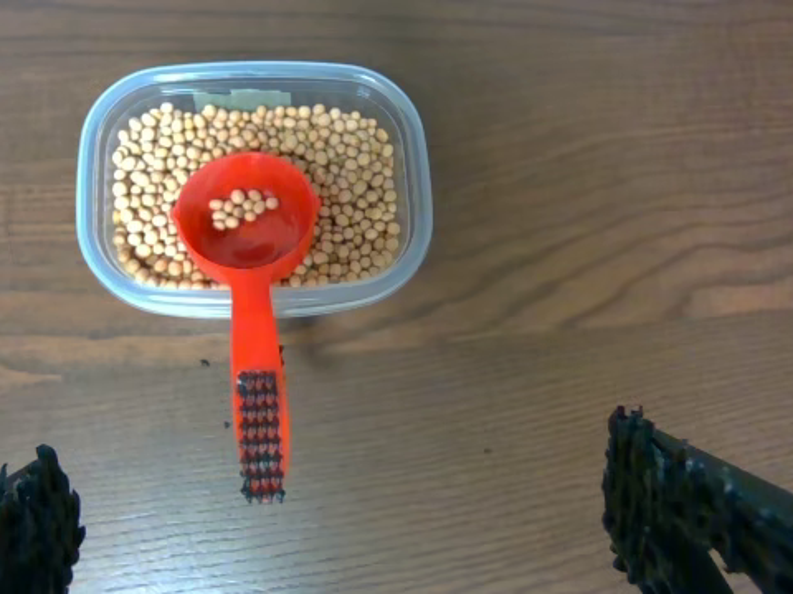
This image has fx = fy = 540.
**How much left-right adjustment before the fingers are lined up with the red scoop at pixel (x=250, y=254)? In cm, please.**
3.4cm left, roughly.

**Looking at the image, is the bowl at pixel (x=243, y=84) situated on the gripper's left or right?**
Hmm, left.

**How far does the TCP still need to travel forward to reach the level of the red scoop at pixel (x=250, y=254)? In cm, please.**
Around 16.6cm forward.

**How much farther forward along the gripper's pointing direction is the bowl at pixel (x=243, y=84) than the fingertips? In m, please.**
Around 0.204m to go.

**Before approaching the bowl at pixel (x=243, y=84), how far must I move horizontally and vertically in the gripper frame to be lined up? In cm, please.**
You'd move 3.8cm left and 5.6cm up.

